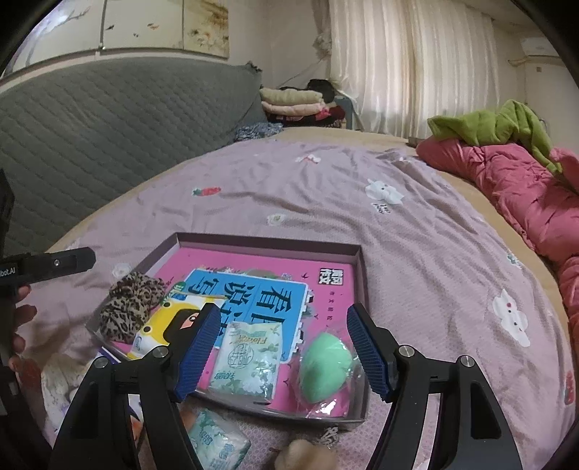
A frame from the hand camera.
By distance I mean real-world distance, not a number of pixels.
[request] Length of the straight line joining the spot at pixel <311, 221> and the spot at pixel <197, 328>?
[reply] about 0.315 m
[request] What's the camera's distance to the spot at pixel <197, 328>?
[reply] about 0.089 m
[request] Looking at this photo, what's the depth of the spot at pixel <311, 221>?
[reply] about 0.381 m
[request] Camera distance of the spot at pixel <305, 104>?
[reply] about 1.493 m
